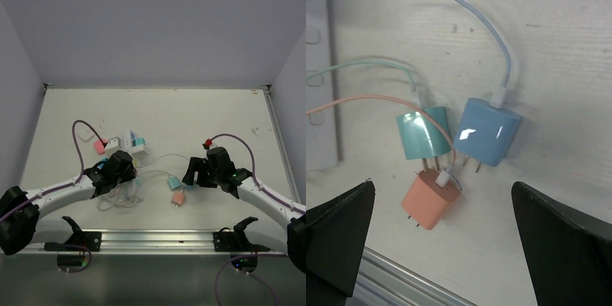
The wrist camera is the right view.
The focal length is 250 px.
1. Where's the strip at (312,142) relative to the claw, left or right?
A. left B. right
A. left
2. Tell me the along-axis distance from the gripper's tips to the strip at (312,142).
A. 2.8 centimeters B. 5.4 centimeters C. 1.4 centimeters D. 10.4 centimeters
D. 10.4 centimeters
